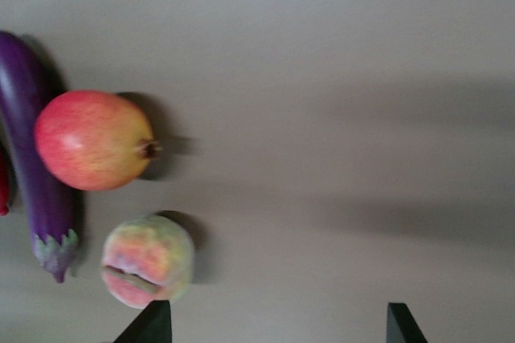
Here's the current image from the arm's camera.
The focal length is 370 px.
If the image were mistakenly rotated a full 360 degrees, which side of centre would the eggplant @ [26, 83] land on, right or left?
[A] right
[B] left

[B]

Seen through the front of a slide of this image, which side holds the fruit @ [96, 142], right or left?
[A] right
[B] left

[B]

